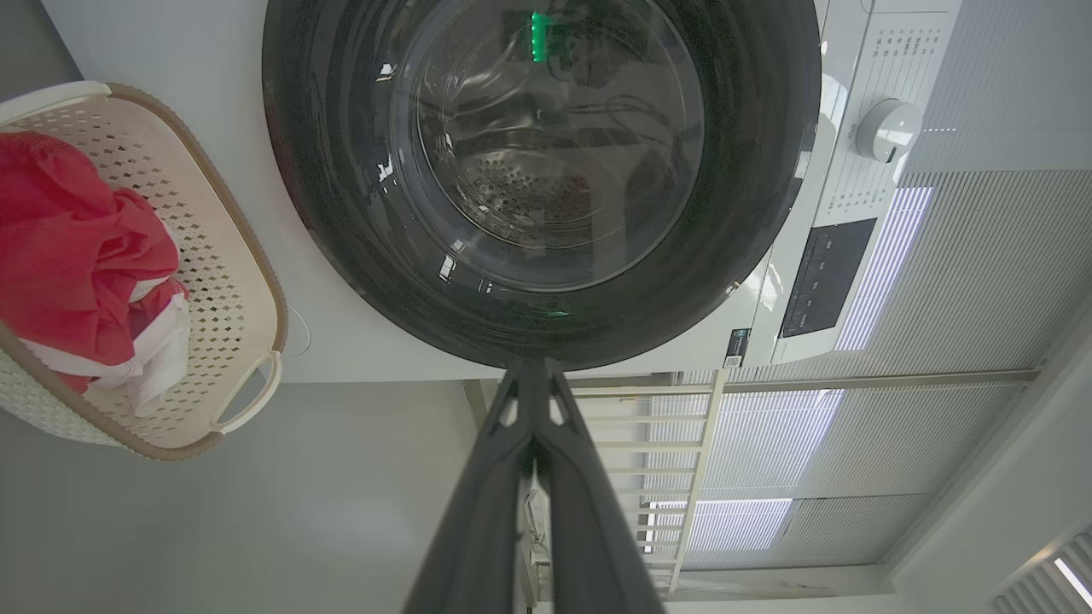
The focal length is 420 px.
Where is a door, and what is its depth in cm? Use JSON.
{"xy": [341, 256], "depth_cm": 42.2}
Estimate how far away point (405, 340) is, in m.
0.541
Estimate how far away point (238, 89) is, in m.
0.382
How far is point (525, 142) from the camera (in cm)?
43.9
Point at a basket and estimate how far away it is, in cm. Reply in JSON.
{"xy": [246, 280], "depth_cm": 46.1}
